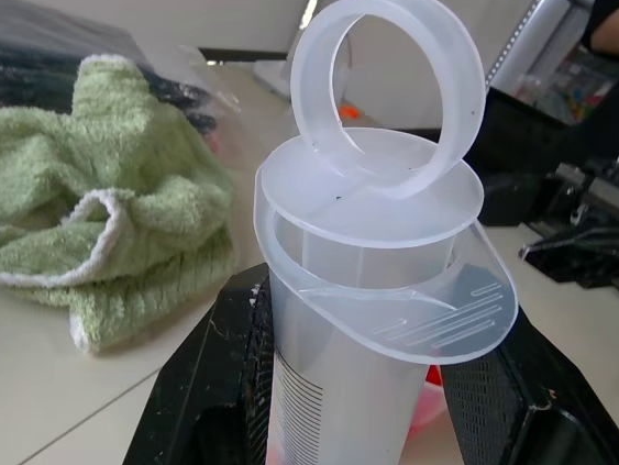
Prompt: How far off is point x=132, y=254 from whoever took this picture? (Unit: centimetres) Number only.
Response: 28.2

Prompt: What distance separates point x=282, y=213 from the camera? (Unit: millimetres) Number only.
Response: 72

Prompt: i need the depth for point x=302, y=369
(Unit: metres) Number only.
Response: 0.086

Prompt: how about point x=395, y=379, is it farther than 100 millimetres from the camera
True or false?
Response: false

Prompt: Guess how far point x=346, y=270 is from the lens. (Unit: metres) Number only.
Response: 0.072

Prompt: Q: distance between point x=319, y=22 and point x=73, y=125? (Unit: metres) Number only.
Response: 0.315

